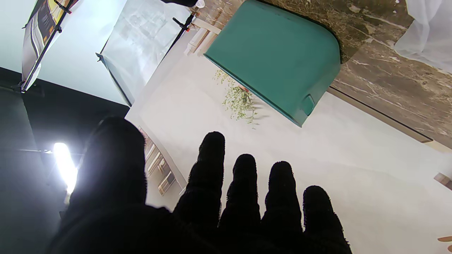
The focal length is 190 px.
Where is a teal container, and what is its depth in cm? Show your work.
Position in the image: (279, 60)
Opposite edges: (251, 91), (306, 17)
Apparent span = sqrt((306 - 251)^2 + (91 - 17)^2) = 92 px
True span ≈ 14.7 cm
Depth = focal length * true span / apparent span = 190 * 14.7 / 92 = 30.4 cm
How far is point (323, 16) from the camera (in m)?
0.281
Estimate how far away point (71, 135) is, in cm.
292.7
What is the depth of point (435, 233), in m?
0.414
